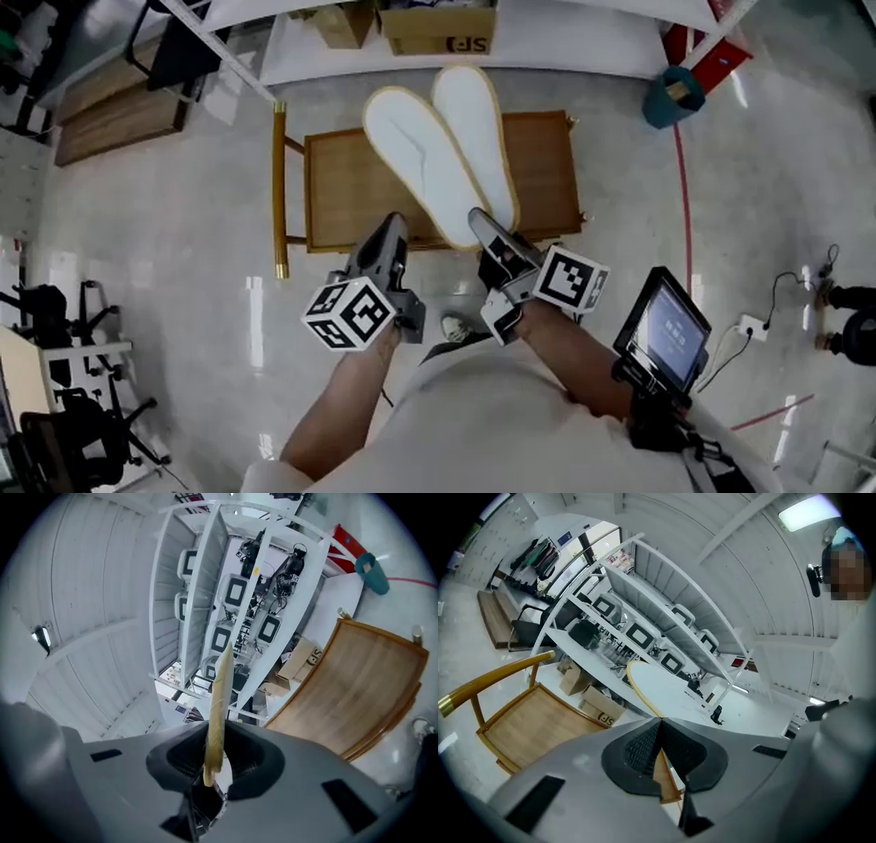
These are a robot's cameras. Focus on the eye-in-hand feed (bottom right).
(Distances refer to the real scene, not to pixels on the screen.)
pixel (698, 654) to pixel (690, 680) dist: 0.34m
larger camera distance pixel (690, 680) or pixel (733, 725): pixel (733, 725)
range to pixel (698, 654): 1.23m
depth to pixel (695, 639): 0.92m
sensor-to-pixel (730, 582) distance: 1.25m
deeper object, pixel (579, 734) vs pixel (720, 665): pixel (720, 665)
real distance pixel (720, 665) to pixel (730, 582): 1.54m
